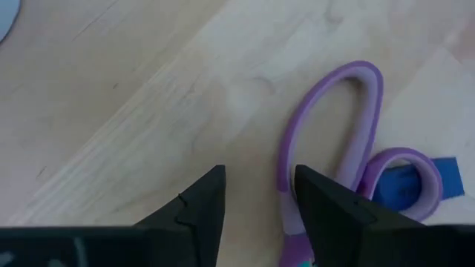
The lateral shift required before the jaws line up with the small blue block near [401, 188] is 6.4 centimetres right.
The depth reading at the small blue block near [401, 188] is 10.8 centimetres.
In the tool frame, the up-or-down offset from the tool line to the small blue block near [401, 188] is 0.4 centimetres down.
